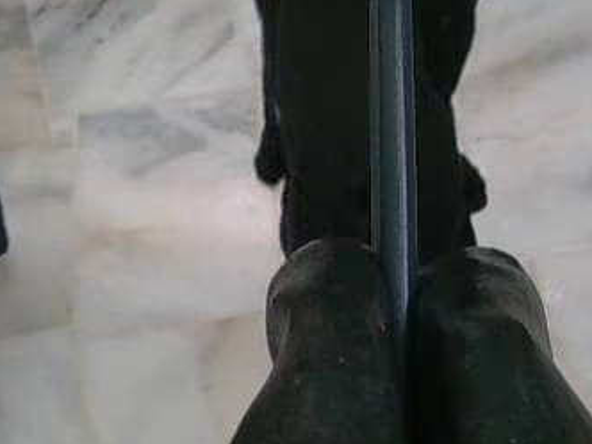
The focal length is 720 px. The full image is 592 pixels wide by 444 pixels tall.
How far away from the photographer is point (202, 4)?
1.133 metres

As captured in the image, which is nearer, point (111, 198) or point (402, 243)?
point (402, 243)

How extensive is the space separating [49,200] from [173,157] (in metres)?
0.176

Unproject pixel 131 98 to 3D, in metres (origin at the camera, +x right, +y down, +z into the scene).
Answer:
(-0.235, -0.176, 1.054)

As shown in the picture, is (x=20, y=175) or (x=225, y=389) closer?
(x=225, y=389)

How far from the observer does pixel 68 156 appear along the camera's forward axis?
101.7cm

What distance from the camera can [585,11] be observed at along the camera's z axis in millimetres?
1071

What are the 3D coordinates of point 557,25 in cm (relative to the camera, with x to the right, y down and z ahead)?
(39.3, -29.4, 106.1)

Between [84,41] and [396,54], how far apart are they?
109.2 centimetres

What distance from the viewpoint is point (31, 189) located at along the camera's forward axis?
0.995 m

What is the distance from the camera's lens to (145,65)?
1084mm

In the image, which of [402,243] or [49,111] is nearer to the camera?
[402,243]

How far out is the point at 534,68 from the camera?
1026mm

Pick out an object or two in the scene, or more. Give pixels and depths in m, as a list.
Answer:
- bar (391, 91): 0.104 m

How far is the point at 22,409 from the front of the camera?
0.855m

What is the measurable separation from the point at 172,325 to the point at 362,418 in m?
0.846

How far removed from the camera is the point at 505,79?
1021 mm

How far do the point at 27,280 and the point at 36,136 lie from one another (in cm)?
22.4
